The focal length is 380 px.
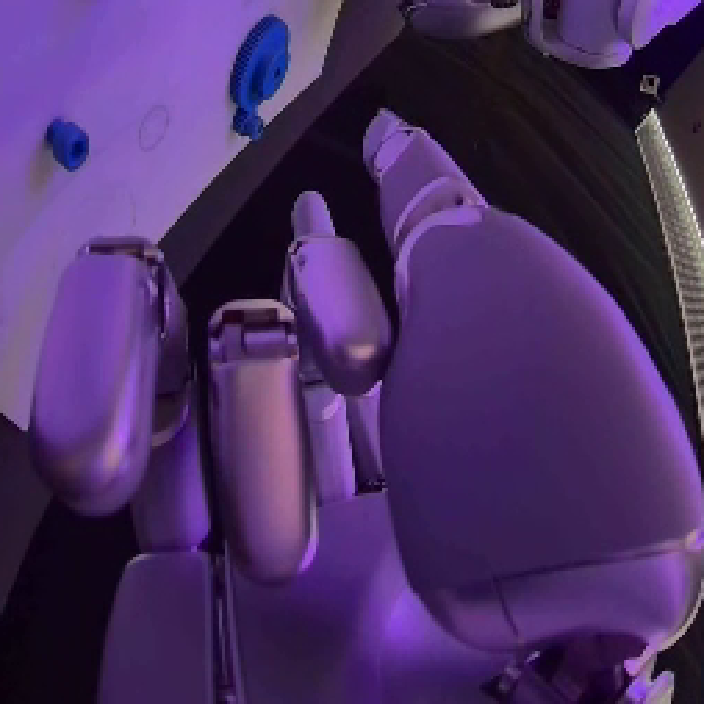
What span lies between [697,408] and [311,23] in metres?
1.717

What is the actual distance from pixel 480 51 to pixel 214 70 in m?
1.625

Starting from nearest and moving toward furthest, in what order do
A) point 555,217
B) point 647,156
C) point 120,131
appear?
point 120,131
point 555,217
point 647,156

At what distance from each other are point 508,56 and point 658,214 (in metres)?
1.206

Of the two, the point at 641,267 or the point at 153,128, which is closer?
the point at 153,128

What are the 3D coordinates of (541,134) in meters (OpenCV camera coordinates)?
(0.785, -0.717, 1.308)

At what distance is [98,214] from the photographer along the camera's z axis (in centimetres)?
17.6

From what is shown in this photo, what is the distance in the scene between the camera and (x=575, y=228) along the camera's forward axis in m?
1.143

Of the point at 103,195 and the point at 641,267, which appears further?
the point at 641,267

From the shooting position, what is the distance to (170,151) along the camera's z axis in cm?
21.0

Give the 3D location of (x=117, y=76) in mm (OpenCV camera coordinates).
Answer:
(-111, -93, 135)

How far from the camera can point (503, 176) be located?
1.064 m

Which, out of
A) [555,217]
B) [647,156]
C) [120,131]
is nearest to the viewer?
[120,131]

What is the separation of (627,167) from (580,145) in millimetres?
573

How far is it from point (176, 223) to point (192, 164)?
0.165 feet

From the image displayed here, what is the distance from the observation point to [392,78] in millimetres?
1019

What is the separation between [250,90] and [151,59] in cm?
10.1

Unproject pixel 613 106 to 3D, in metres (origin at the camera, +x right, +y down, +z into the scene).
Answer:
(1.986, -1.461, 2.120)

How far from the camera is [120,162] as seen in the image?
0.171 m

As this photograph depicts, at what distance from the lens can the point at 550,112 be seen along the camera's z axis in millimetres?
1451

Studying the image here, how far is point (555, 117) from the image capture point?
1.465m

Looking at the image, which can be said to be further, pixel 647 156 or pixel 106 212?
pixel 647 156

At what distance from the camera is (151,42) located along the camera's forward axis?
0.464 feet
